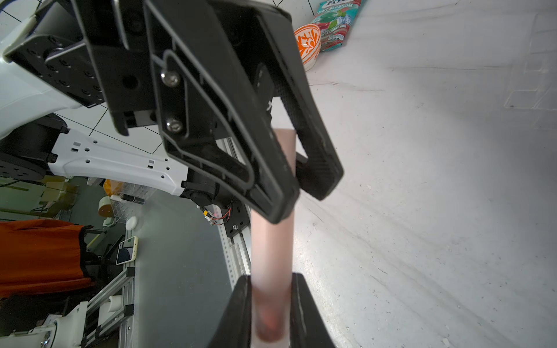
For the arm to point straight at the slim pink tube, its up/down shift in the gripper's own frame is 1.7 cm up.
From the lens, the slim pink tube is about 8.3 cm away.
